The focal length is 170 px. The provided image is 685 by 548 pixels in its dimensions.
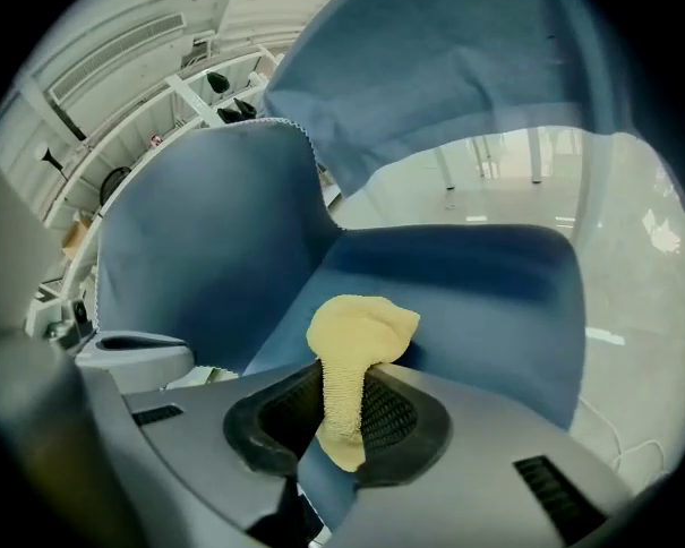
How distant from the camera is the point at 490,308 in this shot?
12.8 cm

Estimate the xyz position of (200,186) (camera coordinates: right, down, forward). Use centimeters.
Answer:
(-23.0, -14.4, 21.3)

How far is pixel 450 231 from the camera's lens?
0.685ft

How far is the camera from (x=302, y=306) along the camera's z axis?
291mm

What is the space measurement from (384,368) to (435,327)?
0.298 feet

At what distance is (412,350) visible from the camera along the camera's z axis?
15.2cm

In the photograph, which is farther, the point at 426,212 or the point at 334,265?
the point at 426,212

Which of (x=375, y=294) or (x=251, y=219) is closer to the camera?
(x=375, y=294)

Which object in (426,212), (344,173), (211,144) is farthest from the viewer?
(426,212)

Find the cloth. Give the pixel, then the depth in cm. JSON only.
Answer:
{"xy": [358, 330], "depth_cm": 11.0}

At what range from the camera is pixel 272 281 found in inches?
11.41

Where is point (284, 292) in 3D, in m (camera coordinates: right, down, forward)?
(-0.106, 0.035, 0.304)

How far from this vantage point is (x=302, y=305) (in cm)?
29.3

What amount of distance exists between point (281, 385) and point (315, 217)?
1.011 ft

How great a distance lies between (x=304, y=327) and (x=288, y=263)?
0.398 feet

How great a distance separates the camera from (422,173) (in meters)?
1.168

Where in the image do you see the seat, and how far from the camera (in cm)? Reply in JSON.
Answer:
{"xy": [486, 290], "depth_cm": 14.0}

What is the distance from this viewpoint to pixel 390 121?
23.6 cm

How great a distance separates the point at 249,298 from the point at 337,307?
0.700ft
